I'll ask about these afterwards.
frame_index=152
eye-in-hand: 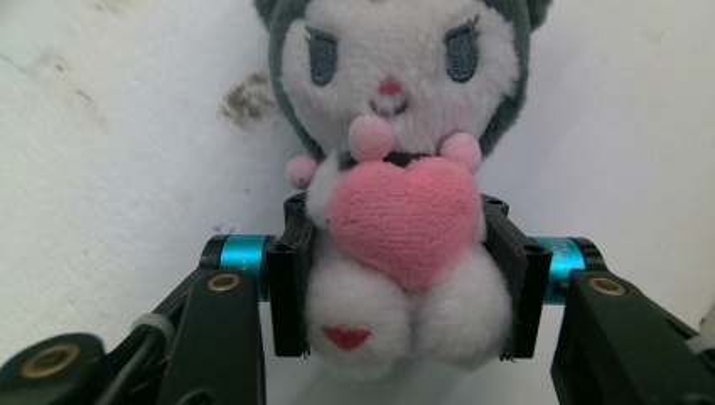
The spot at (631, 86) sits 5.2 inches from the camera.
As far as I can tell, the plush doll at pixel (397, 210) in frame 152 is 2.9 inches from the camera.
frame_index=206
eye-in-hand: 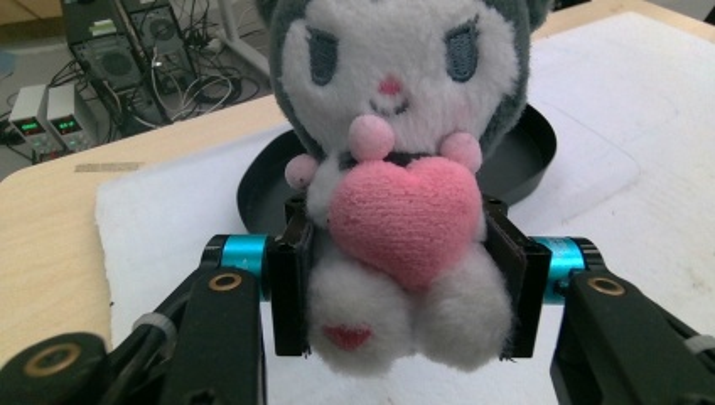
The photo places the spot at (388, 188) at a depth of 3.0 inches.
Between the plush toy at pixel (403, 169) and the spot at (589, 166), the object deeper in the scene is the spot at (589, 166).
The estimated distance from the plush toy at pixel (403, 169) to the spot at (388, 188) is 0.3 inches.
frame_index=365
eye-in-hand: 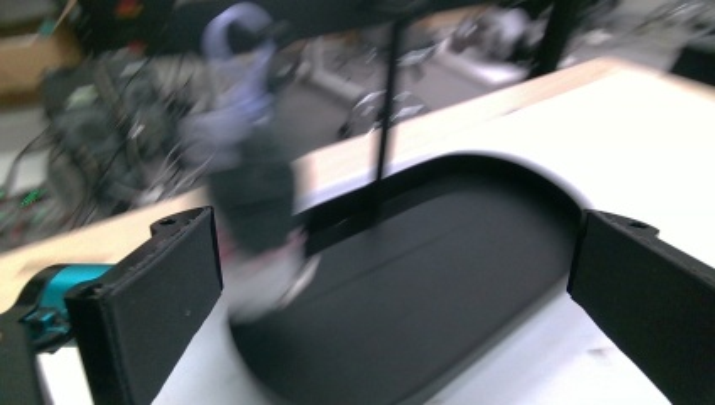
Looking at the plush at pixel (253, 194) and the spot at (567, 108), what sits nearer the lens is the plush at pixel (253, 194).
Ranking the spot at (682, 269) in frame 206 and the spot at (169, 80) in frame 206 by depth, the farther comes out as the spot at (169, 80) in frame 206.
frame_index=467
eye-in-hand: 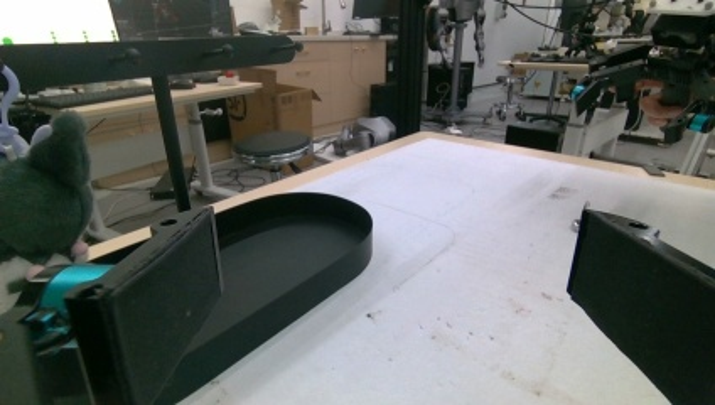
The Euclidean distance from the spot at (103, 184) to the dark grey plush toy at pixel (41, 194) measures 93.7 inches.
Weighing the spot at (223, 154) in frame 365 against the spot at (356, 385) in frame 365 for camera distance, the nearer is the spot at (223, 154) in frame 365.
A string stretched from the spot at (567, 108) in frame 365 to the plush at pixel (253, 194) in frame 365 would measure 18.8 inches.
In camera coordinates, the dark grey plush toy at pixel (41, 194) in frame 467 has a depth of 8.5 inches.
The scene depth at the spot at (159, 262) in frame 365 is 2.5 inches.
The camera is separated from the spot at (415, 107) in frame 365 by 65.4 inches.
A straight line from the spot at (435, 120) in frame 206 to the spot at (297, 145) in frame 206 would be 10.4 inches long.
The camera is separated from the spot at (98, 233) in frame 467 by 62.3 inches.
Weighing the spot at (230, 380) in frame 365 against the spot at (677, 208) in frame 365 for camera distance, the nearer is the spot at (230, 380) in frame 365.
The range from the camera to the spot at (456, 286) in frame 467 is 12.2 inches.
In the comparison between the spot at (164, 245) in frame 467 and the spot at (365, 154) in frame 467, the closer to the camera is the spot at (164, 245) in frame 467.
